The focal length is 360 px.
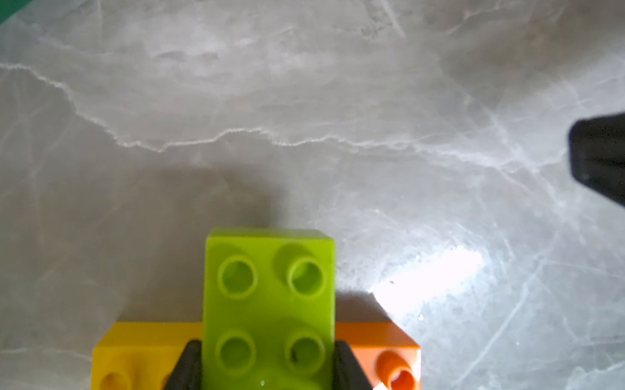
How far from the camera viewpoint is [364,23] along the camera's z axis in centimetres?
12.0

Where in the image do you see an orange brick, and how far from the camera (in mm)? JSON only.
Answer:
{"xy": [400, 379], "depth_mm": 118}

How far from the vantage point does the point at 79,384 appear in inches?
4.56

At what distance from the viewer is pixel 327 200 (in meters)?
0.126

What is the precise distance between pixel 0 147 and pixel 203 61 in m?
0.069

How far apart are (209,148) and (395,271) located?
76mm

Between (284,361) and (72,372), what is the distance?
8.1 centimetres

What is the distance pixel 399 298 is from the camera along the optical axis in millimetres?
136

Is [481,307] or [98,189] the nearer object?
[98,189]

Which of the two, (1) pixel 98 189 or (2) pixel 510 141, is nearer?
(1) pixel 98 189

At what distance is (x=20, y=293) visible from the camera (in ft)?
0.354

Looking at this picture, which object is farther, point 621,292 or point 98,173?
point 621,292

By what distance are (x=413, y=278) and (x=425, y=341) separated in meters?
0.022

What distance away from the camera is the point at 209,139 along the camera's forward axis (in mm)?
114

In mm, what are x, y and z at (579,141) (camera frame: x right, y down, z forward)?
(54, -11, 82)

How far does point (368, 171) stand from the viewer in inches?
5.01

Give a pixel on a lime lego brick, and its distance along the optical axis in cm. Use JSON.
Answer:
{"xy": [268, 289], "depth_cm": 8.5}

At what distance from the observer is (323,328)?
0.088 metres

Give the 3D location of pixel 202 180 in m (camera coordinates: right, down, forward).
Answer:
(-0.037, -0.005, 0.116)

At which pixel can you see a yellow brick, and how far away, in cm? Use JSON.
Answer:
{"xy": [116, 387], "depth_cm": 10.1}
